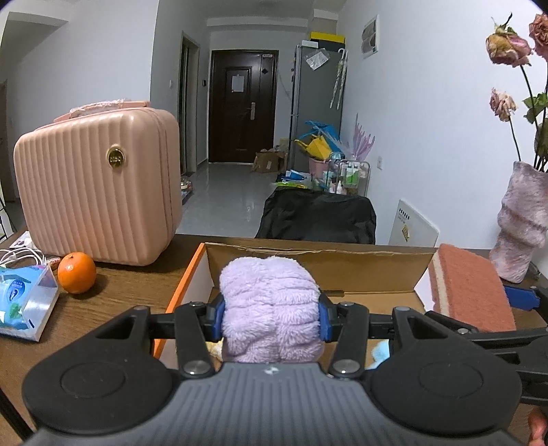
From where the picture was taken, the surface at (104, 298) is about 1 ft away.
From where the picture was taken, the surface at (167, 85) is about 8 ft away.
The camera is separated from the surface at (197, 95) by 11 ft.
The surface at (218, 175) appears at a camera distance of 13 ft.
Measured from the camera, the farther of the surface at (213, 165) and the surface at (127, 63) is the surface at (213, 165).
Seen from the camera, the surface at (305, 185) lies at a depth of 8 ft.
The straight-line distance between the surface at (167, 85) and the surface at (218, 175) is 5 ft.
